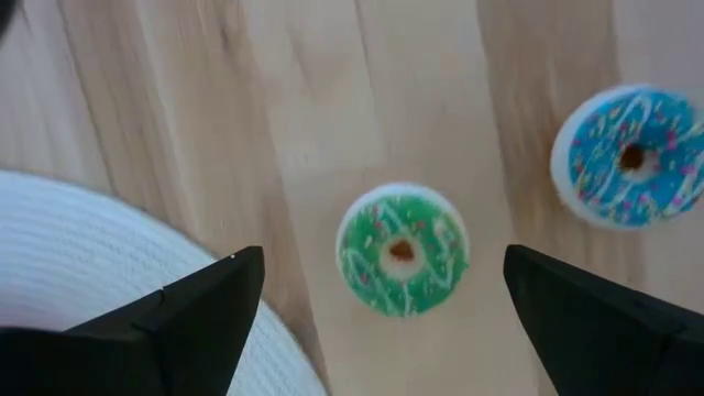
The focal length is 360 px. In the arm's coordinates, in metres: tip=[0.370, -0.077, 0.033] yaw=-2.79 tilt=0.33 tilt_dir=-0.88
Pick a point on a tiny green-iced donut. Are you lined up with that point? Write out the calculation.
Tiny green-iced donut: at (404, 252)
Going straight down, the gripper lands at: (388, 252)
Offset right in the image: about 0.006 m
Offset up in the image: about -0.001 m
Image right, in the arm's axes = (cos(yaw), sin(yaw)) = (cos(-2.79), sin(-2.79)) = (-0.939, -0.344)
Image up, in the arm's axes = (-sin(yaw), cos(yaw)) = (0.344, -0.939)
Move = offset right * image right + offset up * image up = 0.006 * (-0.939, -0.344) + (-0.001) * (0.344, -0.939) = (-0.006, -0.001) m
Target = tip + move = (0.370, -0.077) + (-0.006, -0.001) = (0.364, -0.078) m
Distance to move = sqrt((-0.006)^2 + (-0.001)^2) = 0.006 m
Lined up (within 0.02 m)? 0.006 < 0.02, so yes
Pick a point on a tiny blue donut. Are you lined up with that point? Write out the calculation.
Tiny blue donut: at (629, 156)
Going straight down, the gripper lands at: (388, 252)
Offset right in the image: about 0.080 m
Offset up in the image: about 0.033 m
Image right, in the arm's axes = (cos(yaw), sin(yaw)) = (cos(-2.79), sin(-2.79)) = (-0.939, -0.344)
Image up, in the arm's axes = (-sin(yaw), cos(yaw)) = (0.344, -0.939)
Move = offset right * image right + offset up * image up = 0.080 * (-0.939, -0.344) + 0.033 * (0.344, -0.939) = (-0.064, -0.059) m
Target = tip + move = (0.370, -0.077) + (-0.064, -0.059) = (0.306, -0.136) m
Distance to move = sqrt((-0.064)^2 + (-0.059)^2) = 0.087 m
Lined up (within 0.02 m)? 0.087 >= 0.02, so no
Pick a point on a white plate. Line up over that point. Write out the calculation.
White plate: at (89, 264)
Going straight down, the gripper lands at: (388, 252)
Offset right in the image: about -0.133 m
Offset up in the image: about -0.011 m
Image right, in the arm's axes = (cos(yaw), sin(yaw)) = (cos(-2.79), sin(-2.79)) = (-0.939, -0.344)
Image up, in the arm's axes = (-sin(yaw), cos(yaw)) = (0.344, -0.939)
Move = offset right * image right + offset up * image up = -0.133 * (-0.939, -0.344) + (-0.011) * (0.344, -0.939) = (0.121, 0.056) m
Target = tip + move = (0.370, -0.077) + (0.121, 0.056) = (0.491, -0.021) m
Distance to move = sqrt(0.121^2 + 0.056^2) = 0.133 m
Lined up to begin with (within 0.02 m)? 0.133 >= 0.02, so no
